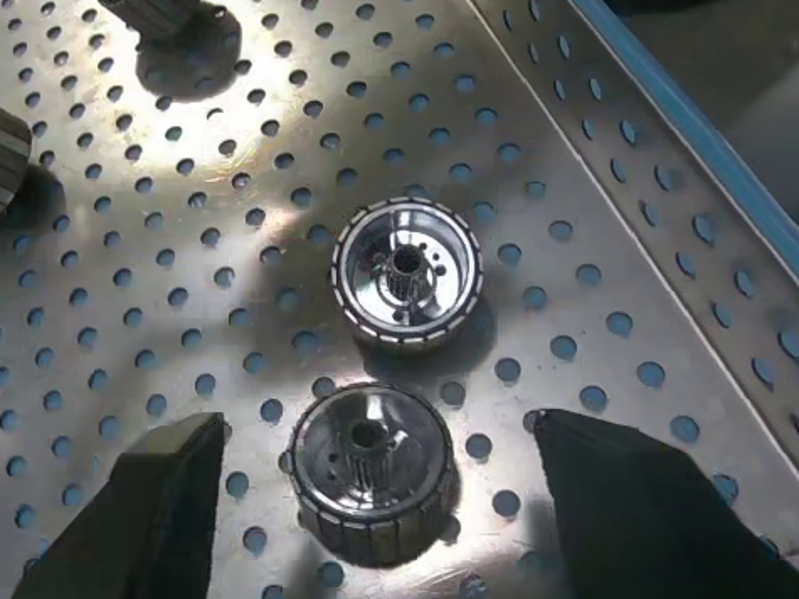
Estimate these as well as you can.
the metal roller grasp width: 1.4 inches
range to the metal roller: 5.9 inches
